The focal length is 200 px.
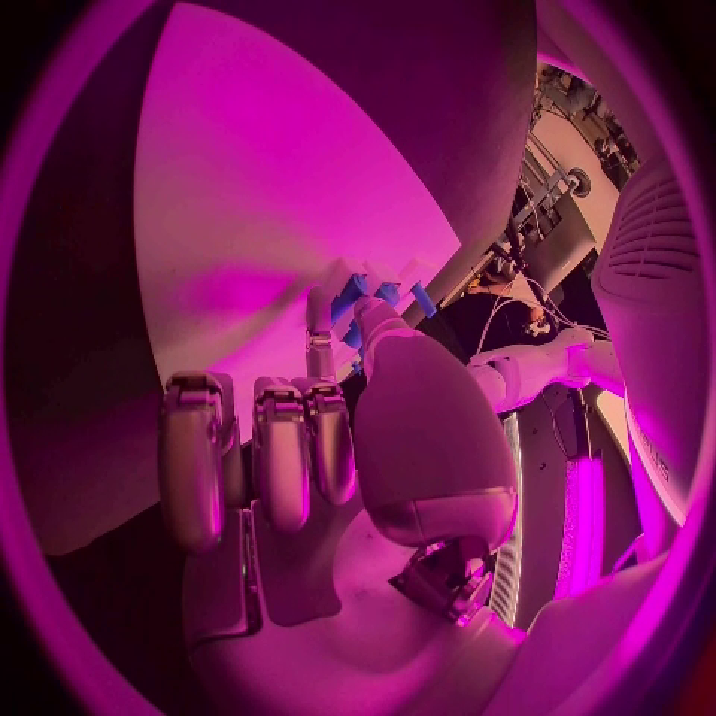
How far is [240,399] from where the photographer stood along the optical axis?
0.579 feet

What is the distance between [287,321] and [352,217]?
0.073 metres

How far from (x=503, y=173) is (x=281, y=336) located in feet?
1.014

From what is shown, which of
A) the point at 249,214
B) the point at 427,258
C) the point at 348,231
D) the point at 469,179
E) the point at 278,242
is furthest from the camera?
the point at 427,258

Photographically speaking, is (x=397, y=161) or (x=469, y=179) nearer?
(x=397, y=161)

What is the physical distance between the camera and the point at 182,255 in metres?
0.054

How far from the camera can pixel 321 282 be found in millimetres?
132

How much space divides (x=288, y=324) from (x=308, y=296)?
0.025 meters

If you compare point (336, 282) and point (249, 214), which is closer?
point (249, 214)

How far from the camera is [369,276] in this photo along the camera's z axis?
0.144 m

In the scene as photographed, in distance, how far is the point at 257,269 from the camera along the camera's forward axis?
8.7 cm

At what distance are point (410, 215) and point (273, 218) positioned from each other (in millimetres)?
108

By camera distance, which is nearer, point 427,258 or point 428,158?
point 428,158

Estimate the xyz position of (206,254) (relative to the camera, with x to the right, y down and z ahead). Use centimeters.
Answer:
(-5.7, -3.2, 6.2)

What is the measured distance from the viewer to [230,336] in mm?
107

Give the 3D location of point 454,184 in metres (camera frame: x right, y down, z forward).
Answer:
(0.088, -0.121, 0.137)

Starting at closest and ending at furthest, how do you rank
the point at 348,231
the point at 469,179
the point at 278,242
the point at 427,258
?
1. the point at 278,242
2. the point at 348,231
3. the point at 469,179
4. the point at 427,258

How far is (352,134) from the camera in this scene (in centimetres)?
6.3

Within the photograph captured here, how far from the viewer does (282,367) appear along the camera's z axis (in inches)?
7.55

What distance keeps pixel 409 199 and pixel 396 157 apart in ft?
0.125

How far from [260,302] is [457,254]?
35.8cm

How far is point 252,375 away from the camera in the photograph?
160 mm

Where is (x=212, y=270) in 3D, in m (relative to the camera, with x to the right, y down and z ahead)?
(-0.059, -0.029, 0.069)
